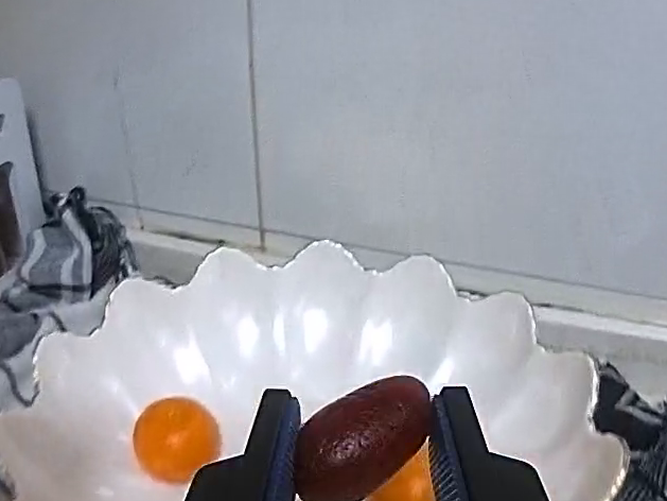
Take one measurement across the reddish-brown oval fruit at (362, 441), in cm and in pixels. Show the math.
Physical size ≈ 1.8 cm
Opposite edges: (333, 402), (389, 477)
Size in the image = sqrt((389 - 333)^2 + (477 - 402)^2) = 94 px
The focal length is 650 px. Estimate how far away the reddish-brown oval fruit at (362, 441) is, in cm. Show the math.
Depth = focal length * physical size / size in the image = 650 * 1.8 / 94 = 12.4 cm
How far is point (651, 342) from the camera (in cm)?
36.8
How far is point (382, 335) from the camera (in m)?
0.385
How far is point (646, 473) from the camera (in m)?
0.293
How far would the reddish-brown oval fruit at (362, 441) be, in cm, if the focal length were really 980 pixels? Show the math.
Depth = focal length * physical size / size in the image = 980 * 1.8 / 94 = 18.8 cm
